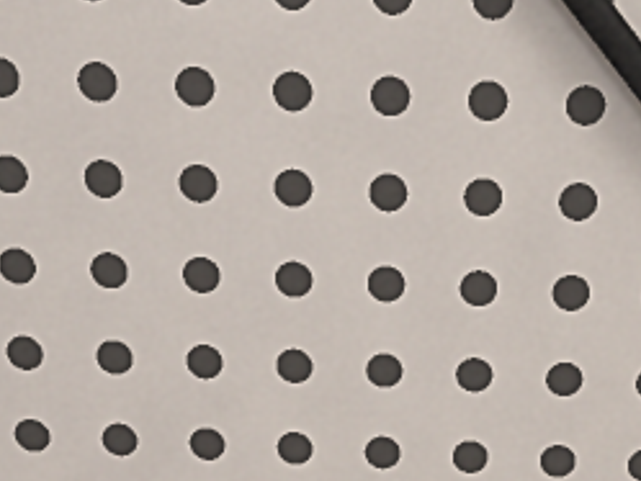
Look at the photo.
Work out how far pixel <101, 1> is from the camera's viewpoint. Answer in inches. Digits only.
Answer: 3.6
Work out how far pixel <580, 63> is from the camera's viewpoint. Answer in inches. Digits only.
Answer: 3.3
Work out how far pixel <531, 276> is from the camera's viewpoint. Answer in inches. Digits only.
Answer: 3.5
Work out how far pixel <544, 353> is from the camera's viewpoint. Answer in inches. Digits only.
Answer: 3.6
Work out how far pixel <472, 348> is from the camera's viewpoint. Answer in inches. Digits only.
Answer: 3.6
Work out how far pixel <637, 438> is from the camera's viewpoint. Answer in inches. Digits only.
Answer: 3.6
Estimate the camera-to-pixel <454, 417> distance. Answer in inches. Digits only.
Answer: 3.7
